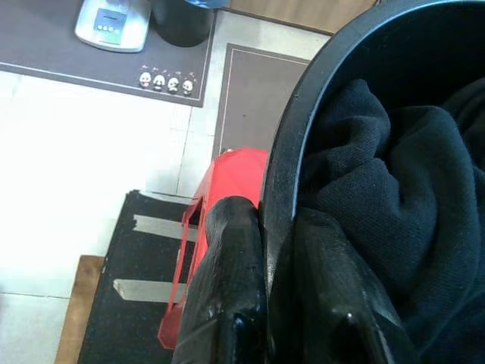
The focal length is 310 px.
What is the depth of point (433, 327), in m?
0.094
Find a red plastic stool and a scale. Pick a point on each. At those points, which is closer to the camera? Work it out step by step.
Red plastic stool: at (236, 174), depth ≈ 43.7 cm
Scale: at (114, 26), depth ≈ 103.6 cm
Comparison: 43.7 < 103.6
Answer: red plastic stool
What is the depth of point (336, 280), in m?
0.060
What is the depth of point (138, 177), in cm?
90.5
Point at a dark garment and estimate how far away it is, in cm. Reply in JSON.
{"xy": [398, 176], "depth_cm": 11.5}
